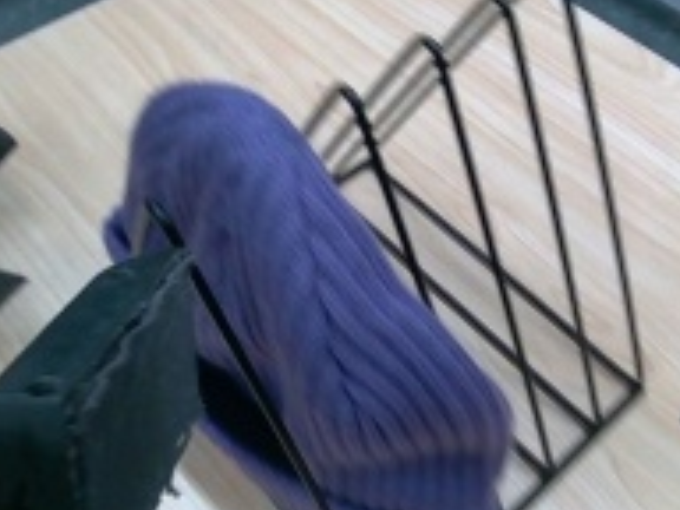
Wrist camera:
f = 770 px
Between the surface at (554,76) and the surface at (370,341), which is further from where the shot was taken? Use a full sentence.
Of the pair the surface at (370,341) and the surface at (554,76), the one farther out is the surface at (554,76).

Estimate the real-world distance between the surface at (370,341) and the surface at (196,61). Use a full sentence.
A straight line from the surface at (370,341) to the surface at (196,61) would be 334mm long.

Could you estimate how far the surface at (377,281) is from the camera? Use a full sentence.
The estimated depth of the surface at (377,281) from the camera is 200mm.

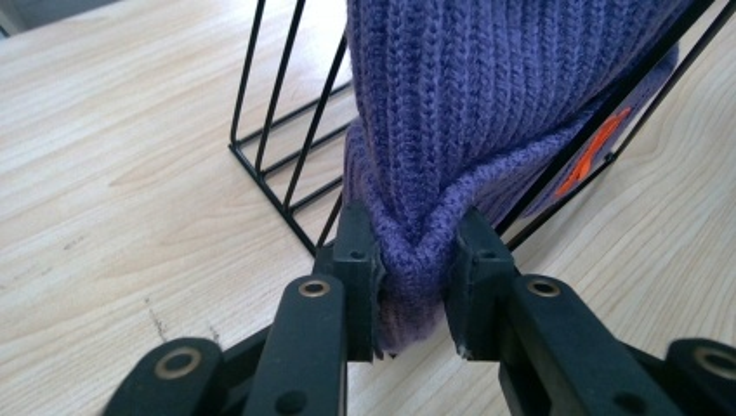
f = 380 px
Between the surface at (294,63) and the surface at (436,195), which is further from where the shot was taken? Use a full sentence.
Of the pair the surface at (436,195) and the surface at (294,63), the one farther out is the surface at (294,63).

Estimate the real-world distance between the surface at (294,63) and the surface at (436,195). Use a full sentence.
A straight line from the surface at (294,63) to the surface at (436,195) would be 234mm long.

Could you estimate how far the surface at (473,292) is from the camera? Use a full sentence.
The estimated depth of the surface at (473,292) from the camera is 73mm.

